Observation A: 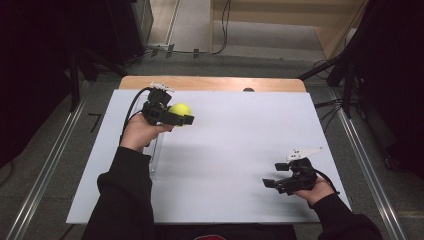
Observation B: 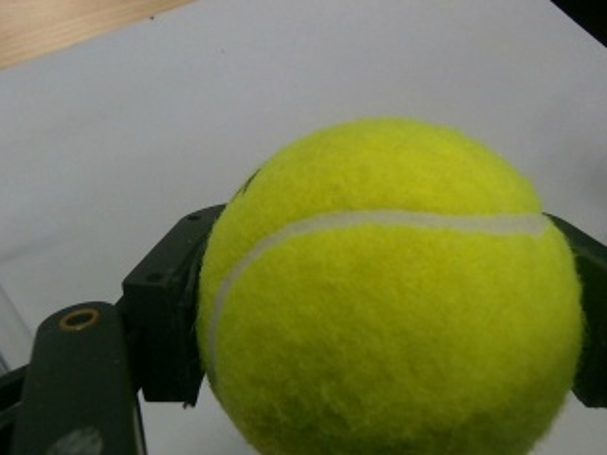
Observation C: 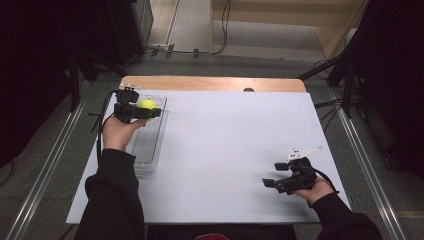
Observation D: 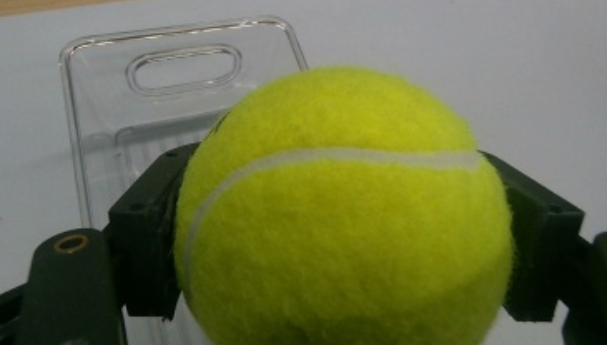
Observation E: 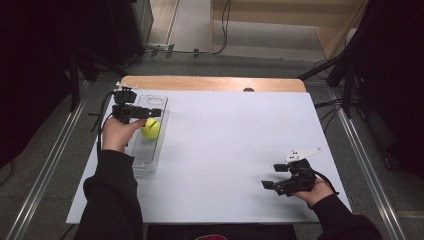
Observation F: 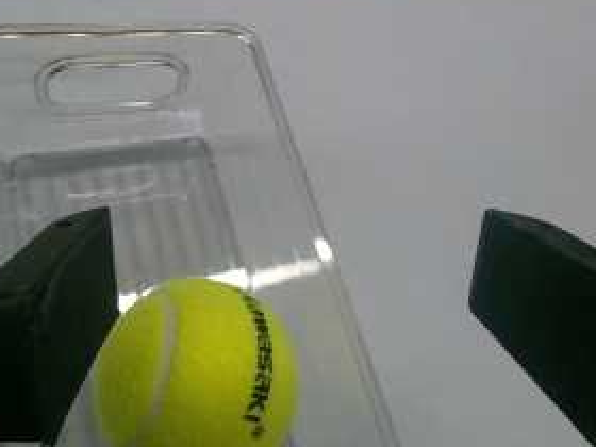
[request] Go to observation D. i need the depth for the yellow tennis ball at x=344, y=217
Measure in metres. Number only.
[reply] 0.048
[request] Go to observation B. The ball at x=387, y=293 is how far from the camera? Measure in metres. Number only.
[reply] 0.046
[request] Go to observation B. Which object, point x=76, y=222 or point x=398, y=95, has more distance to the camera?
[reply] point x=398, y=95
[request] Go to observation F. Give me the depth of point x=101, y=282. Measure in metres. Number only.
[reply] 0.087
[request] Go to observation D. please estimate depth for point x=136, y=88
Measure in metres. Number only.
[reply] 0.188
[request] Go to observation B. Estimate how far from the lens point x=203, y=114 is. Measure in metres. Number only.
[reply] 0.284
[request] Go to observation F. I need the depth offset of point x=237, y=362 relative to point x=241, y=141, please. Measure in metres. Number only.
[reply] -0.123
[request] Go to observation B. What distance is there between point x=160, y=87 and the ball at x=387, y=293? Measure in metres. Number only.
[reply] 0.283
